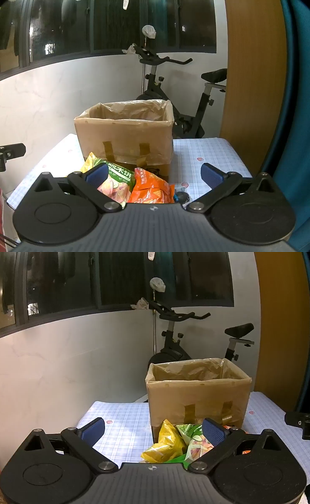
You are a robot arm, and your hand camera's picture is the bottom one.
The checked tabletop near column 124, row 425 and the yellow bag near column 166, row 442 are 26.5 cm apart.
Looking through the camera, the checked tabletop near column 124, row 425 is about 63.1 cm away.
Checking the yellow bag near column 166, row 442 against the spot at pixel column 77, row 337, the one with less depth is the yellow bag near column 166, row 442.
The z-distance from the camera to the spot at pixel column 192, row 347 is 161.8 cm.
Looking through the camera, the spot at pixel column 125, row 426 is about 62.6 cm away.
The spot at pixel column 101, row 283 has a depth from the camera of 125.2 cm.
